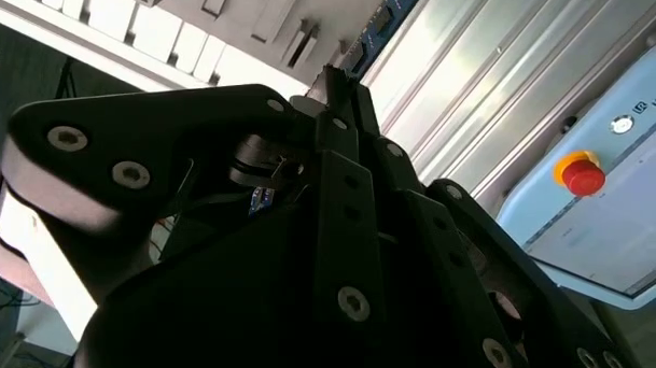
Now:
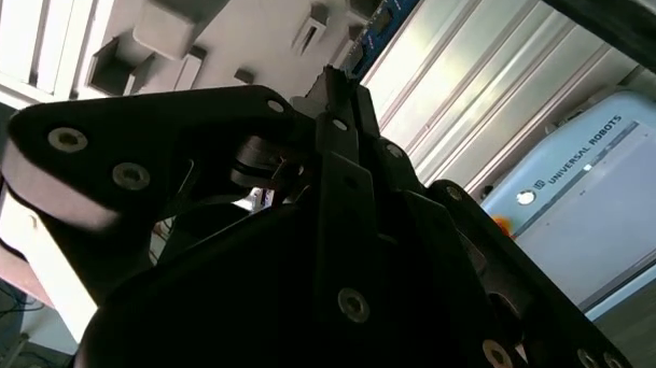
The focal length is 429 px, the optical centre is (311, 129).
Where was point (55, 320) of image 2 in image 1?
[54, 318]
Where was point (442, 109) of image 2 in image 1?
[521, 22]
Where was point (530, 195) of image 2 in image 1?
[627, 122]
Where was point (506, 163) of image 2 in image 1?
[591, 91]
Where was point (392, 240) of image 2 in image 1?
on the gripper
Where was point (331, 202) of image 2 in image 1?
on the gripper
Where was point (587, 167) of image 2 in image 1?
out of view
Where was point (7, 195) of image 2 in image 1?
on the gripper
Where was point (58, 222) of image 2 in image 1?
on the gripper
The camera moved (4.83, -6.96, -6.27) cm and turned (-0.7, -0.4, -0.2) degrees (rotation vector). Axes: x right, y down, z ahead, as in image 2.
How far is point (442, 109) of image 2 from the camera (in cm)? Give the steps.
Match in image 1: (521, 22)
Lens distortion: small
With the camera's turn undone = (521, 22) rotated by (0.7, 0.4, 0.2) degrees = (526, 17)
Parallax in y = 17 - 109 = -92 px
Pixels from centre = 17 - 129 = -112 px
Depth = (focal length * move down - pixels from centre * move ahead) / parallax = (429 * (-6.96) - (-112) * (-6.27)) / (-92) = (-2985.84 - 702.24) / (-92) = -3688.08 / (-92) = 40.1 cm
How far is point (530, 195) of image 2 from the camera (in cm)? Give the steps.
Match in image 1: (627, 122)
Lens distortion: small
With the camera's turn undone = (627, 122) rotated by (0.7, 0.4, 0.2) degrees = (632, 118)
Parallax in x = 632 - 530 = 102 px
Pixels from centre = 632 - 311 = 321 px
Depth = (focal length * move right - pixels from centre * move ahead) / parallax = (429 * 4.83 - 321 * (-6.27)) / 102 = (2072.07 - (-2012.67)) / 102 = 4084.74 / 102 = 40.0 cm
